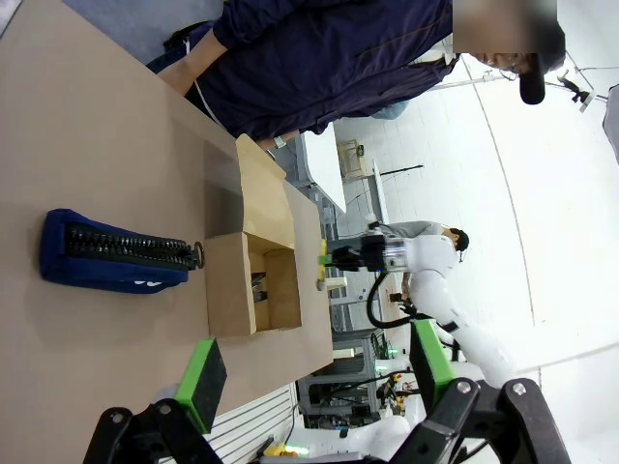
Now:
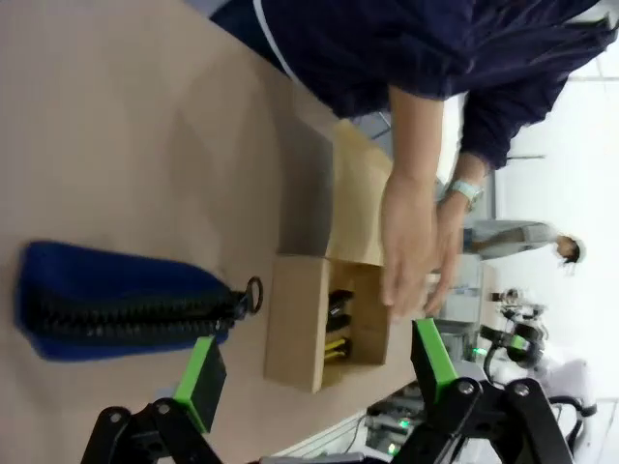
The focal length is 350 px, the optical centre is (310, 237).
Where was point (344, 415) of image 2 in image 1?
[279, 382]
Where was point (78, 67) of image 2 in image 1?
[73, 95]
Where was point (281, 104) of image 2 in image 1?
[197, 129]
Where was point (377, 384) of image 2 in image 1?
[301, 359]
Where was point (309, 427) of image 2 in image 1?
[253, 388]
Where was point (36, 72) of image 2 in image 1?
[47, 95]
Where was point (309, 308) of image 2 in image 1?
[236, 270]
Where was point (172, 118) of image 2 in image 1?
[131, 136]
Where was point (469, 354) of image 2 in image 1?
[382, 354]
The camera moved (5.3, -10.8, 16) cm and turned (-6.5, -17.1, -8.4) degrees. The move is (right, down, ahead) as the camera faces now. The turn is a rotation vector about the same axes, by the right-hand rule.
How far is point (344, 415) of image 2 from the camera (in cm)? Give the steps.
In image 1: (279, 382)
Lens distortion: too large to triangulate
Depth ≈ 66.9 cm
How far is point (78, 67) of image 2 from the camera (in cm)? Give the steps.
In image 1: (73, 95)
Lens distortion: too large to triangulate
Depth ≈ 25.1 cm
